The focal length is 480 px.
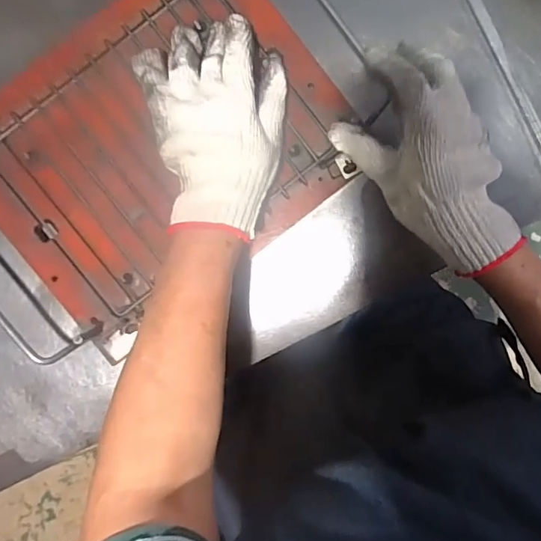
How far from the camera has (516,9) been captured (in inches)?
15.40

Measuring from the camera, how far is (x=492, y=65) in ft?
1.294

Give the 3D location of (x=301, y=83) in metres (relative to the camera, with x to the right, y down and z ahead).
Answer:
(0.029, -0.162, 0.409)

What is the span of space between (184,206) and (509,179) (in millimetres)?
282

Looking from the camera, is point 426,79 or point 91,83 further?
point 91,83

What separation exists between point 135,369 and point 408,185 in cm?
22.0

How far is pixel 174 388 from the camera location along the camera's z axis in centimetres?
31.1

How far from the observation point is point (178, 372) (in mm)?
315

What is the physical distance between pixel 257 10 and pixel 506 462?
0.392m

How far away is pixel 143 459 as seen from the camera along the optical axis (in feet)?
0.961

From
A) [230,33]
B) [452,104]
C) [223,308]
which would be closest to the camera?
[452,104]

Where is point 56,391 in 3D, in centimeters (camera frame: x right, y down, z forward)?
(-18.9, 10.9, 46.9)

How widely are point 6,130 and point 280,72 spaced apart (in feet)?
0.801

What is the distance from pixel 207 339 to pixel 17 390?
0.242 m

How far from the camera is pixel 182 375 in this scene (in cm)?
31.4

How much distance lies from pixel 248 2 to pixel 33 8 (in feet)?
0.619

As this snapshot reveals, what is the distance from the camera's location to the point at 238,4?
41.0cm

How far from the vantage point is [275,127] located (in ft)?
1.268

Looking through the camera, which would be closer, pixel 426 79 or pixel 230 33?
pixel 426 79

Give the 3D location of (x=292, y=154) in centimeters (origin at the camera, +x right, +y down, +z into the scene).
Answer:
(2.1, -10.1, 41.0)

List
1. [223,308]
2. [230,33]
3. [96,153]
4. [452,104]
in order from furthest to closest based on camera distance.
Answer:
[96,153], [230,33], [223,308], [452,104]

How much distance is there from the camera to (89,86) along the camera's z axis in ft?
1.403

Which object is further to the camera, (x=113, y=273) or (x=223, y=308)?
(x=113, y=273)
